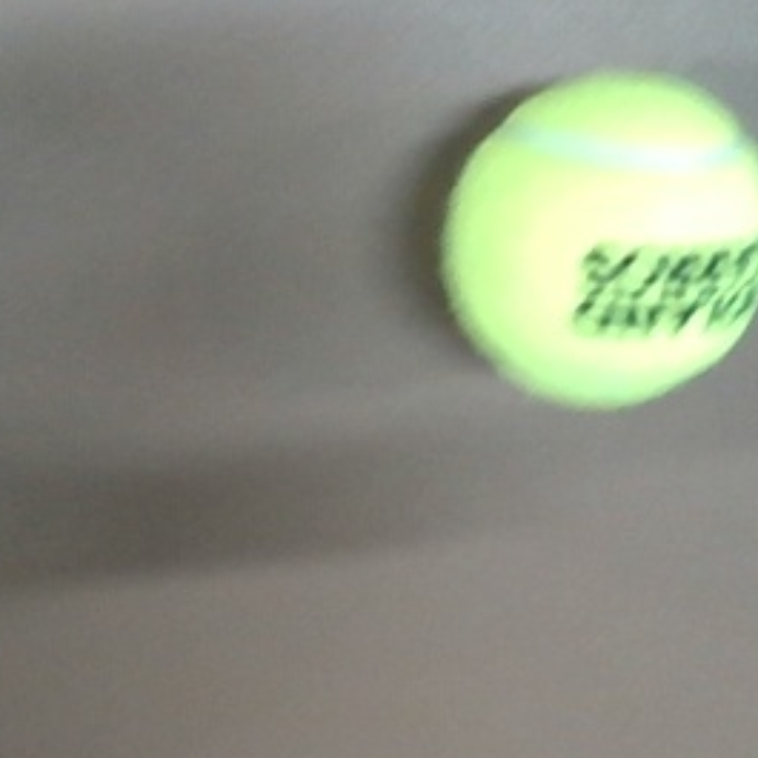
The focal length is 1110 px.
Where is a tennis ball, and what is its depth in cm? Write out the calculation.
Pixel: (613, 227)
Endpoints: (491, 360), (734, 117)
Size in the image = √((734 - 491)² + (360 - 117)²) = 344 px
Actual size ≈ 6.7 cm
Depth = focal length · actual size / size in the image = 1110 · 6.7 / 344 = 21.6 cm
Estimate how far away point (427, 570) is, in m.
0.30
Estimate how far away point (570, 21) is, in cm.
25.2
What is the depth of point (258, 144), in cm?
26.0
